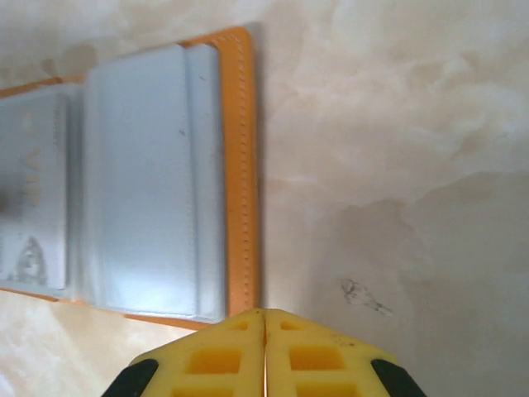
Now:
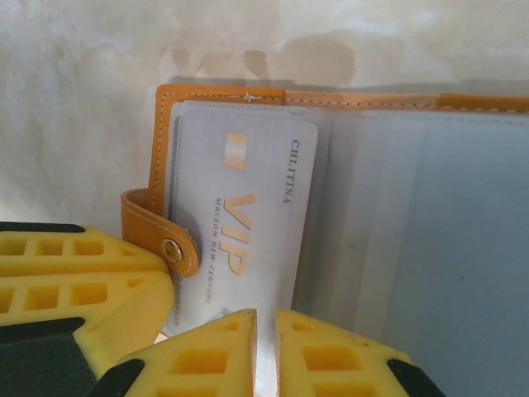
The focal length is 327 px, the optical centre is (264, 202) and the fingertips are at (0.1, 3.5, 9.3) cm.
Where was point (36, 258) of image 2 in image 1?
out of view
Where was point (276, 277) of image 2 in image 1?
[57, 200]
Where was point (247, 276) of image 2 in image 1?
[41, 206]
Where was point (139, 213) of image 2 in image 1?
out of view
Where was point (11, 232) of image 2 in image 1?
out of view
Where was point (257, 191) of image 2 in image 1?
[40, 144]
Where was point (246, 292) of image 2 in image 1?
[42, 219]
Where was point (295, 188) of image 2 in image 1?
[58, 133]
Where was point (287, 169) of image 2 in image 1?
[53, 124]
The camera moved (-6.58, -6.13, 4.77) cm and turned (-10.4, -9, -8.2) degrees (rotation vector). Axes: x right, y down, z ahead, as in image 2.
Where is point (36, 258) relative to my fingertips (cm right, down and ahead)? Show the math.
Same point in image 1: out of view, so can't triangulate
Depth by eye ~ 10.4 cm
Right of the camera = (x - centre x) * depth / focal length = (36 - 264) * 10.4 / 327 = -7.3 cm
Down from the camera = (y - centre y) * depth / focal length = (258 - 202) * 10.4 / 327 = 1.8 cm
Offset = (right, down, depth) - fingertips = (-7.3, 1.8, 10.4) - (0.1, 3.5, 9.3) = (-7.4, -1.7, 1.1) cm
If I closed now, would that point be between the fingertips? no
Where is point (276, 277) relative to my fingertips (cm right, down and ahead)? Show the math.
Same point in image 1: (57, 200)
Lens distortion: small
With the camera's turn undone = (57, 200) rotated by (10.4, 9, 8.2) degrees = (125, 118)
Disparity in y = 118 - 277 = -159 px
Pixels from centre = 118 - 202 = -84 px
Depth = (focal length * move down - pixels from centre * move ahead) / disparity = (327 * (-6.13) - (-84) * 4.77) / (-159) = (-2004.51 - (-400.68)) / (-159) = -1603.83 / (-159) = 10.1 cm
Right of the camera = (x - centre x) * depth / focal length = (276 - 264) * 10.1 / 327 = 0.4 cm
Down from the camera = (y - centre y) * depth / focal length = (277 - 202) * 10.1 / 327 = 2.3 cm
Offset = (right, down, depth) - fingertips = (0.4, 2.3, 10.1) - (0.1, 3.5, 9.3) = (0.3, -1.2, 0.8) cm
If I closed now, would that point be between the fingertips? maybe
